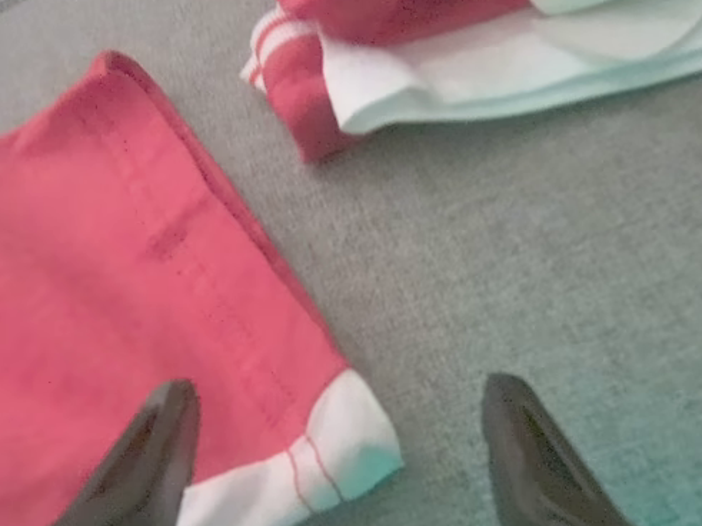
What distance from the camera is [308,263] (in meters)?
0.147

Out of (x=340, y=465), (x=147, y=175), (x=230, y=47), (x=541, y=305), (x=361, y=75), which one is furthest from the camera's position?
(x=230, y=47)

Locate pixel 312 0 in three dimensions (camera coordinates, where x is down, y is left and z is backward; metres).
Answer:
(-0.053, 0.008, -0.150)

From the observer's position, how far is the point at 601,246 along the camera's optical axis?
129 mm

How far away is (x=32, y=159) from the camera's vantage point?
192 mm

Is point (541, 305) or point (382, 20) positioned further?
point (382, 20)

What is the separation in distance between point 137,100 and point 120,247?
1.96 inches

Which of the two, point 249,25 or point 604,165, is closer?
point 604,165

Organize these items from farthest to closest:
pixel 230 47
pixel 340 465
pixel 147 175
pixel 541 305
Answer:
pixel 230 47 → pixel 147 175 → pixel 541 305 → pixel 340 465

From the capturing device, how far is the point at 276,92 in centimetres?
15.9

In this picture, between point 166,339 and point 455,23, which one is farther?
point 455,23

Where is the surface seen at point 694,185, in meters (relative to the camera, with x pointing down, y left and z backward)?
(-0.014, -0.062, -0.132)

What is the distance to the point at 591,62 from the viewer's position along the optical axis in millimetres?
148

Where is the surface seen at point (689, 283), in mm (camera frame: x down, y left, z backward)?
(4, -57, -120)

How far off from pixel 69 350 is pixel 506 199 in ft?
0.299

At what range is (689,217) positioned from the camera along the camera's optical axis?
0.419 ft

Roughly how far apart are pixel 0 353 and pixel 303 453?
0.238ft

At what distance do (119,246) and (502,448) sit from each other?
0.103 metres

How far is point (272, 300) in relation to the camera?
0.132 m

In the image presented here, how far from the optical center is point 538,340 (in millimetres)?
121

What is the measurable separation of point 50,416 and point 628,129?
125 millimetres

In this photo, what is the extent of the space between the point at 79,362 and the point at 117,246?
0.110 feet

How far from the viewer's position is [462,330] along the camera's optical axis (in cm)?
12.6
